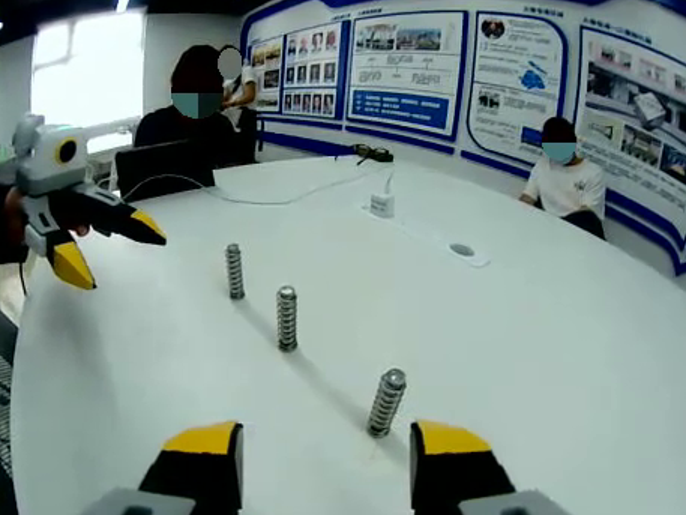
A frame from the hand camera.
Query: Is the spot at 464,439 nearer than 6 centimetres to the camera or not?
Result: no
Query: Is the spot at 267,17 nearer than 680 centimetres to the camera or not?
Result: yes
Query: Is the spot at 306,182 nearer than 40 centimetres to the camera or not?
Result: no
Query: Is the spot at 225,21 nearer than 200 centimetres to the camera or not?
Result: no
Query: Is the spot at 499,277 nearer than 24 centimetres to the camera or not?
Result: no
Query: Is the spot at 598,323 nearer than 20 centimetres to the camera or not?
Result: no
